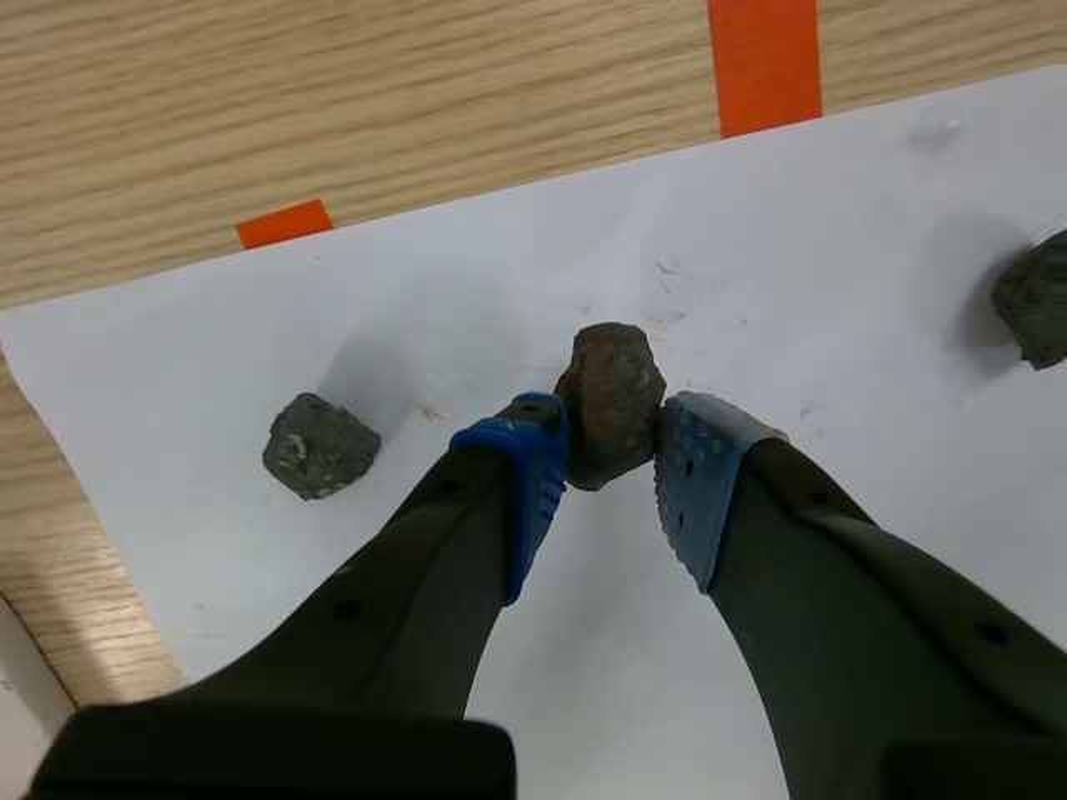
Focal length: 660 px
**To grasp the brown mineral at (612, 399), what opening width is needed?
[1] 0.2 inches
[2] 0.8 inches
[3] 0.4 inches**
2

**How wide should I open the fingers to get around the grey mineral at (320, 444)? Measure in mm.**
23 millimetres

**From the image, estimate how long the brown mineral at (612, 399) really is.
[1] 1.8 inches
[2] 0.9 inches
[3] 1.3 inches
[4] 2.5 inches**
3

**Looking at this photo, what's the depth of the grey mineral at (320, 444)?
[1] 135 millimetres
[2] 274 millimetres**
1

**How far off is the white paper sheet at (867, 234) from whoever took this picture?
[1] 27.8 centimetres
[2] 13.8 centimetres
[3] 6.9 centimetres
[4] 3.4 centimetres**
2

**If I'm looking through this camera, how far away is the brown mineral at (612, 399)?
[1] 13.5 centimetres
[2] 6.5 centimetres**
1

